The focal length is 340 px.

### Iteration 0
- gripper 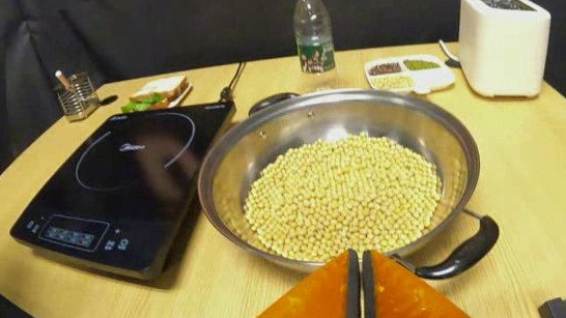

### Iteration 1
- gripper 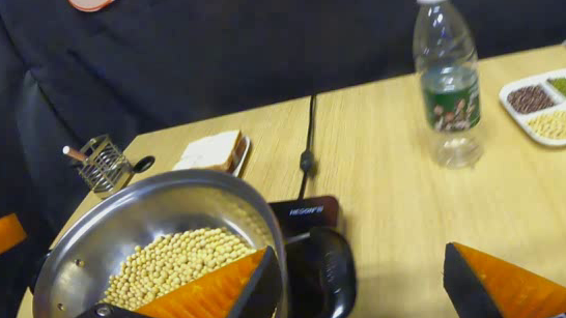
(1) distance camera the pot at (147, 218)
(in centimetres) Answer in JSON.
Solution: {"estimate_cm": 29.7}
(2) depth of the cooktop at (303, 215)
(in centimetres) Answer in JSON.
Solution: {"estimate_cm": 29.4}
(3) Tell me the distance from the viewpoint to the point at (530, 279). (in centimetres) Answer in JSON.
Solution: {"estimate_cm": 9.0}
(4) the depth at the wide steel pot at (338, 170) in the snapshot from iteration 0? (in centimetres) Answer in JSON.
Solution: {"estimate_cm": 33.3}
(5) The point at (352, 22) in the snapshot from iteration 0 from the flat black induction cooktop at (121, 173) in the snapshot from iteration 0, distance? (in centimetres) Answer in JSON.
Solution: {"estimate_cm": 63.1}
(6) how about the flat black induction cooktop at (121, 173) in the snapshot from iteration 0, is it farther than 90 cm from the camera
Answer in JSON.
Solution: {"estimate": false}
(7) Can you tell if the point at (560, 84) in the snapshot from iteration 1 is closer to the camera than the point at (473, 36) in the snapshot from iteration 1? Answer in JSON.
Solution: {"estimate": true}
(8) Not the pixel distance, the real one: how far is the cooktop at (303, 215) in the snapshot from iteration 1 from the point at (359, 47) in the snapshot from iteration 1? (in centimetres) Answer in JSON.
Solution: {"estimate_cm": 39.4}
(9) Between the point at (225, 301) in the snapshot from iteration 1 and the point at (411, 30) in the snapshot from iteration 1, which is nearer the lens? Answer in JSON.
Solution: {"estimate": "point at (225, 301) in the snapshot from iteration 1"}
